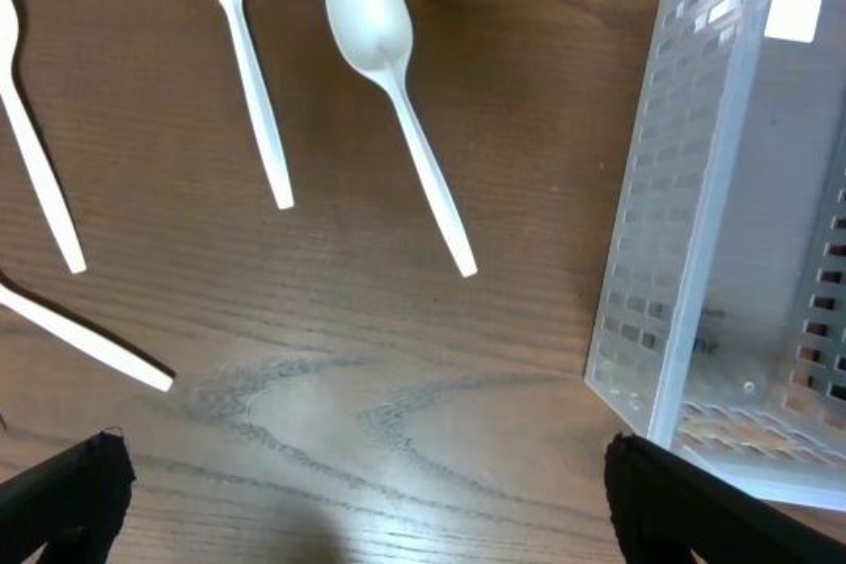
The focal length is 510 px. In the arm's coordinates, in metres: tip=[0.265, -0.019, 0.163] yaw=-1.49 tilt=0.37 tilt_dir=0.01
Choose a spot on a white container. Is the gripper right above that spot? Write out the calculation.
White container: pixel (723, 368)
Going straight down, the gripper lands at: (352, 317)
Gap right in the image ≈ 0.200 m
Gap up in the image ≈ -0.028 m
Image right, in the arm's axes = (cos(yaw), sin(yaw)) = (cos(-1.49), sin(-1.49)) = (0.081, -0.997)
Image up, in the arm's axes = (-sin(yaw), cos(yaw)) = (0.997, 0.081)
Move = gap right × image right + gap up × image up = 0.200 × (0.081, -0.997) + (-0.028) × (0.997, 0.081) = (-0.012, -0.202) m
New position = tip + move = (0.265, -0.019) + (-0.012, -0.202) = (0.253, -0.221) m
Length of the move = √((-0.012)² + (-0.202)²) = 0.202 m
Lined up (within 0.02 m)? 0.202 ≥ 0.02, so no
